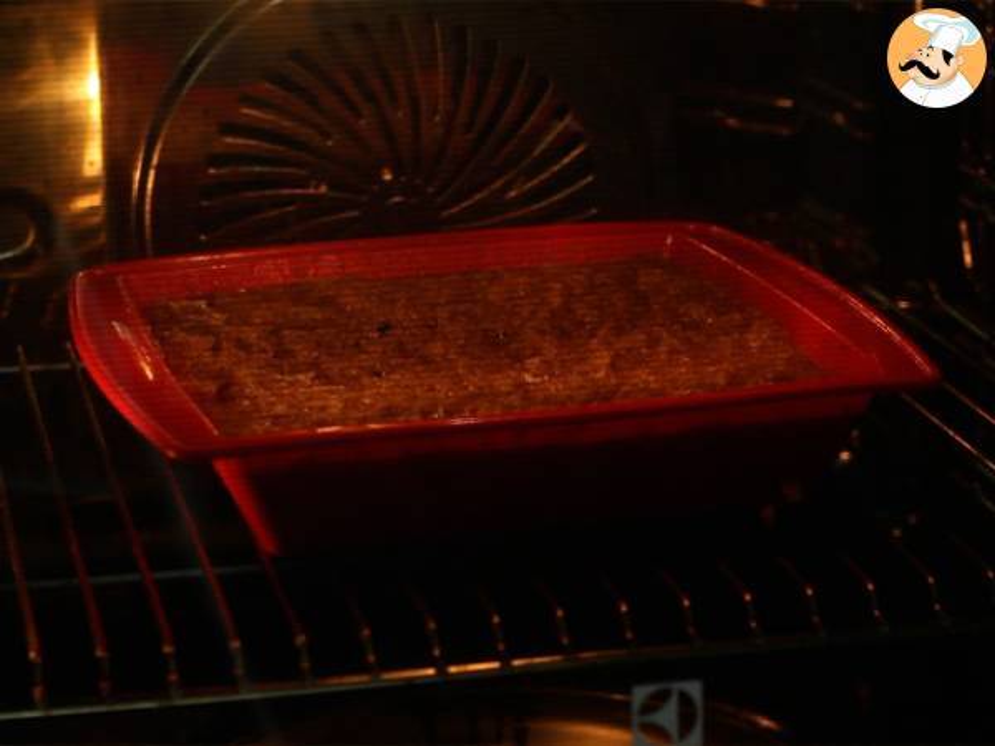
Question: The red baking dish at (528, 441) to the circular fan grille at (393, 140), how far? In centimetres, please.
Answer: 15.1 cm.

Question: Could you estimate how far the surface at (405, 40) is from the camera? In centimetres, please.
Answer: 84.2 cm.

Question: Need depth of the circular fan grille at (393, 140) from the camera. In centimetres, please.
Answer: 85.5 cm.

Question: How far is it from the surface at (294, 199) over to the surface at (405, 40)? In centimetres, please.
Answer: 7.7 cm.

Question: Is the separation between the red baking dish at (528, 441) and the camera under 130 cm?
Answer: Yes.

Question: Where along the depth axis is the surface at (294, 199), counting from the camera? In centimetres, please.
Answer: 86.3 cm.

Question: depth from camera for the surface at (528, 4)
In centimetres, please.
Answer: 83.5 cm.

Question: What's the spatial distance between the surface at (528, 4) and the surface at (735, 541)? In centimetres, please.
Answer: 21.8 cm.

